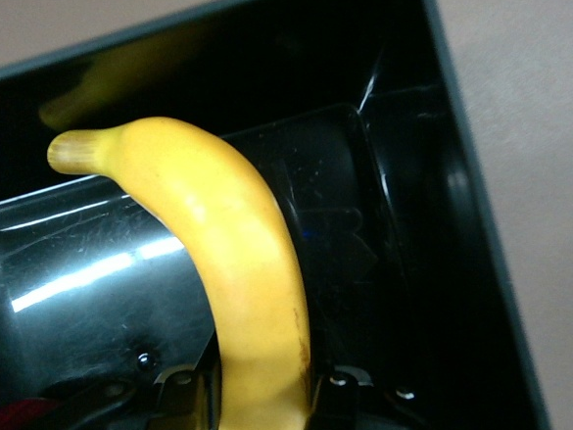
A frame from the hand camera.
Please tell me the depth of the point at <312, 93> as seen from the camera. about 0.182 m
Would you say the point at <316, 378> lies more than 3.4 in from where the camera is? yes
